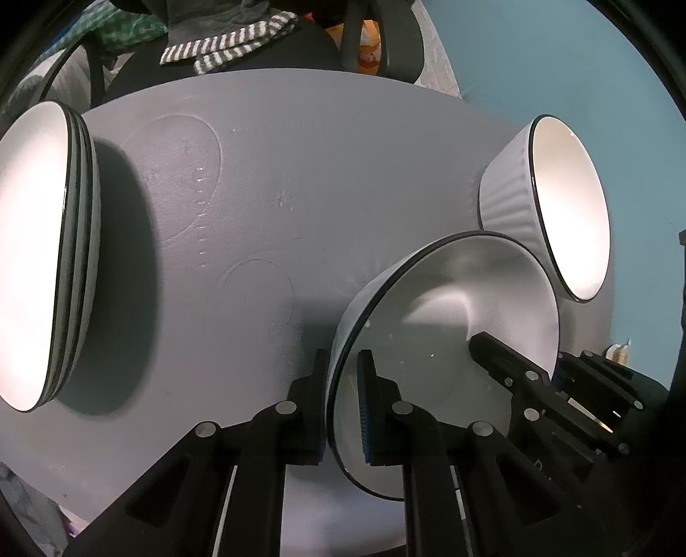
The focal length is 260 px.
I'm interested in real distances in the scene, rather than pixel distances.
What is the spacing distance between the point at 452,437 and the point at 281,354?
0.101m

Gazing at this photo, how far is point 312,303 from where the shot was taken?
14.3 cm

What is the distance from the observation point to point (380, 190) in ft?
0.481

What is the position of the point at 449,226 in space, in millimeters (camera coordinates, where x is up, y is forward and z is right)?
(41, 159, 70)

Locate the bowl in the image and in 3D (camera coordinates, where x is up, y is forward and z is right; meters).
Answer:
(449, 325), at (-0.021, 0.140, 0.061)

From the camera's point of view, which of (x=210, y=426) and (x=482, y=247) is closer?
(x=210, y=426)

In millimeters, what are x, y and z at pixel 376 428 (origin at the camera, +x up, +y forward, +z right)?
(-42, 70, 10)

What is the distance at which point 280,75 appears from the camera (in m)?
0.127

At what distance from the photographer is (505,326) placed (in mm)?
125

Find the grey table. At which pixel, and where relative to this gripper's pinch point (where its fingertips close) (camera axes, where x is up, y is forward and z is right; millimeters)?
[300, 171], offset (100, 5, -23)

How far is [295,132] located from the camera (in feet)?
0.437

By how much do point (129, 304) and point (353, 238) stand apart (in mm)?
140

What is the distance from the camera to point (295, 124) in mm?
133

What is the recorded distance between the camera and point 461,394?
0.133 meters

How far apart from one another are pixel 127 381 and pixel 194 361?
0.188 ft

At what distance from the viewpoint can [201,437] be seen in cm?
6.1

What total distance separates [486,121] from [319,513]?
0.352 m

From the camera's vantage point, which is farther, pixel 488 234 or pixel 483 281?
pixel 483 281

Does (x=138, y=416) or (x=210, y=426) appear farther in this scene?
(x=138, y=416)
